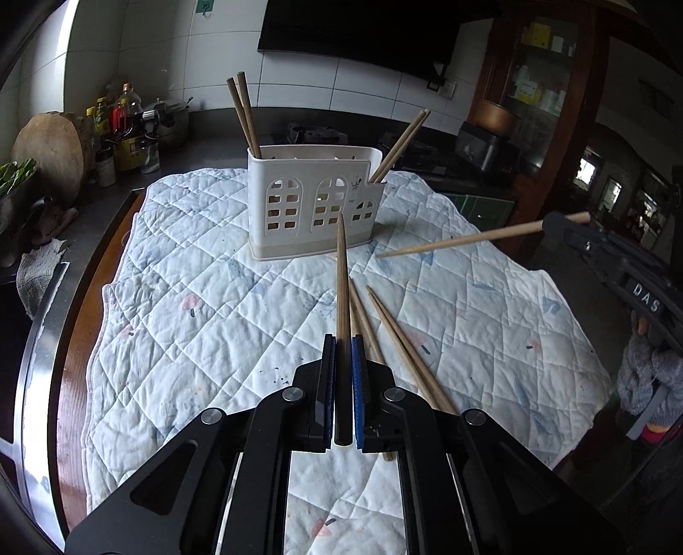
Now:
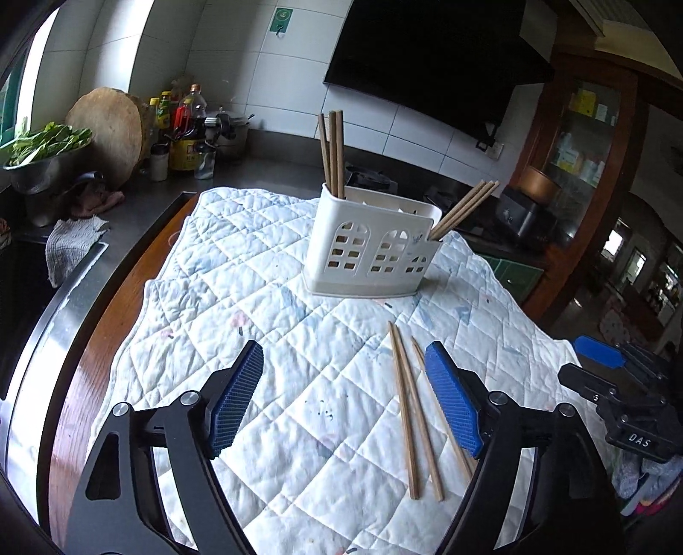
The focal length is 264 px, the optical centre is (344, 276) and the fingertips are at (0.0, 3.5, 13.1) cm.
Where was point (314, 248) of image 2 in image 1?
[252, 213]
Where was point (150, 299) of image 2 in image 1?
[109, 302]
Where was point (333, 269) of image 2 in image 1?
[274, 231]
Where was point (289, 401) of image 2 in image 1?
[245, 374]
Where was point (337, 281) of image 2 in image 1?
[281, 243]
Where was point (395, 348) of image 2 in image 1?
[349, 301]
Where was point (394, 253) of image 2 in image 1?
[334, 203]
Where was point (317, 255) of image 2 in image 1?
[254, 220]
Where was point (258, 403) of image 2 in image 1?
[216, 381]
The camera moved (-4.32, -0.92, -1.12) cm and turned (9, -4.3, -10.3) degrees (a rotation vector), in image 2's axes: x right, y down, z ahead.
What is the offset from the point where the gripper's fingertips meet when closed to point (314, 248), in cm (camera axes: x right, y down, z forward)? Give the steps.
In image 1: (252, 213)
Lens distortion: too large to triangulate
Depth ≈ 34.1 cm
Right of the camera = (x - centre x) × depth / focal length = (314 - 344) × 34.1 / 264 = -3.9 cm
Down from the camera = (y - centre y) × depth / focal length = (248 - 276) × 34.1 / 264 = -3.6 cm
From the fingertips = (right, down, depth) - fingertips = (-3.9, -3.6, 34.1) - (0.0, 3.5, 13.1) = (-3.9, -7.1, 21.0) cm
Between the fingers? no
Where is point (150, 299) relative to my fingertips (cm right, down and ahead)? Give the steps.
In image 1: (109, 302)
Lens distortion: too large to triangulate
Depth ≈ 25.8 cm
Right of the camera ≈ -23.7 cm
Down from the camera ≈ 2.8 cm
From the fingertips = (right, down, depth) - fingertips = (-23.7, 2.8, 25.8) - (0.0, 3.5, 13.1) = (-23.7, -0.7, 12.7) cm
Between the fingers? no
